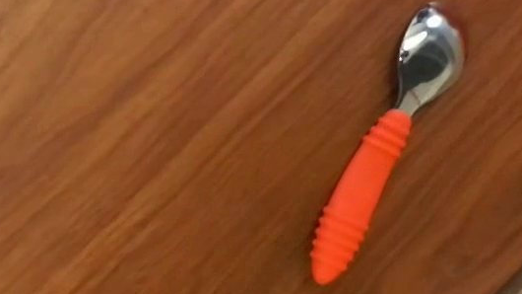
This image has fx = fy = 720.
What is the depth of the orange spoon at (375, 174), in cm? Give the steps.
Real size ~ 12.6 cm
Edges: (326, 283), (447, 19)
Size in pixels = sqrt((447 - 326)**2 + (283 - 19)**2) = 290 px
Depth = focal length * real size / size in pixels = 720 * 12.6 / 290 = 31.3 cm
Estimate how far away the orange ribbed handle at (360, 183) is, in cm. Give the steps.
Real size ~ 8.4 cm
Edges: (317, 282), (394, 109)
Size in pixels = sqrt((394 - 317)**2 + (282 - 109)**2) = 189 px
Depth = focal length * real size / size in pixels = 720 * 8.4 / 189 = 32.0 cm
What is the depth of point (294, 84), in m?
0.309
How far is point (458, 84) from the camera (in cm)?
32.8
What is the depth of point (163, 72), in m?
0.294
